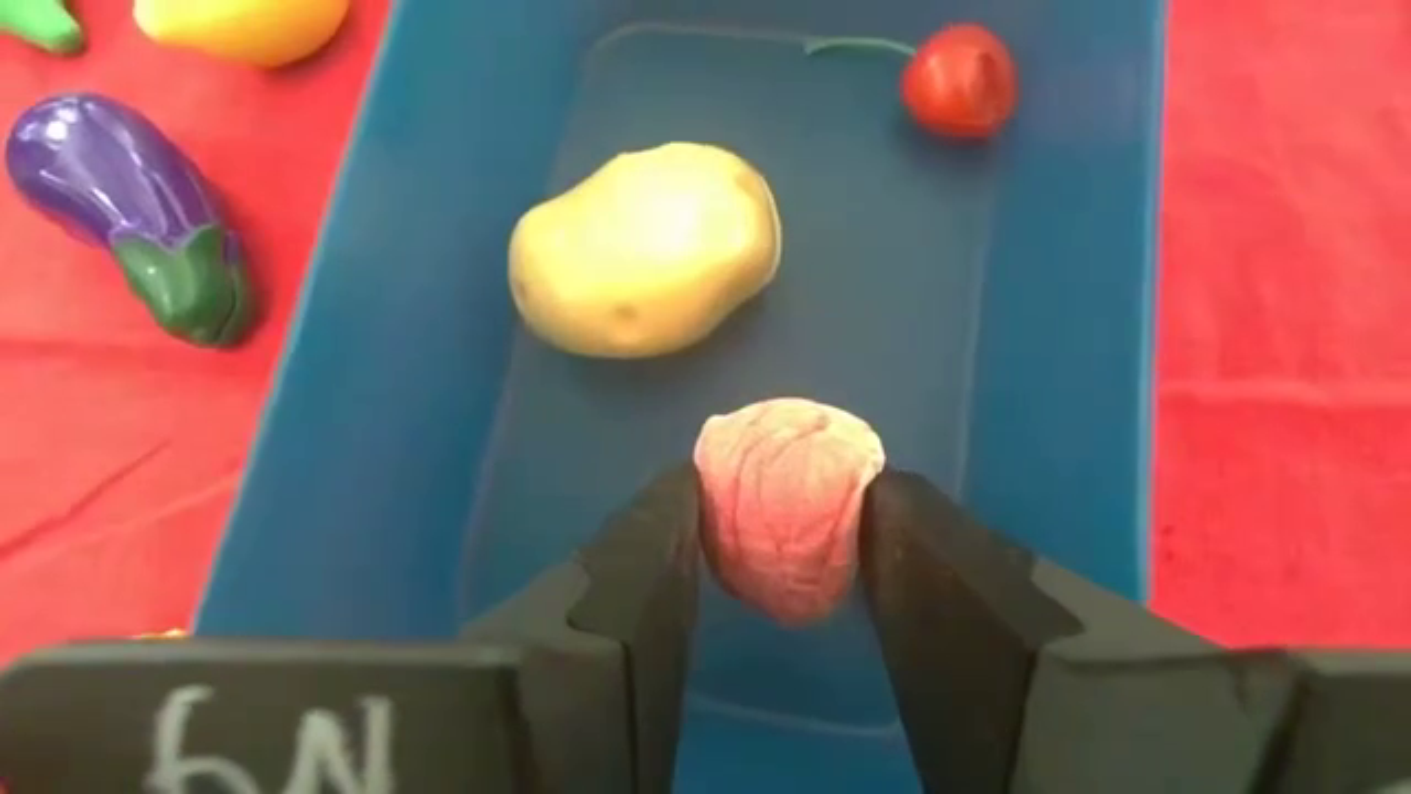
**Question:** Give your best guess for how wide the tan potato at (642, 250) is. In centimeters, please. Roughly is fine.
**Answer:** About 4 centimeters across.

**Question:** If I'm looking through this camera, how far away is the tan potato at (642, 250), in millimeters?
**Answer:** I'd estimate 142 millimeters.

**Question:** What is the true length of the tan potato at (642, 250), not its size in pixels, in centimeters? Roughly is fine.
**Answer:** close to 6 centimeters

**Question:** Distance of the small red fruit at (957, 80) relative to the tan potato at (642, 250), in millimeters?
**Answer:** Straight line: 85 millimeters.

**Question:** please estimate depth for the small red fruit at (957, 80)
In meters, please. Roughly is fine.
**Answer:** Approximately 0.16 meters.

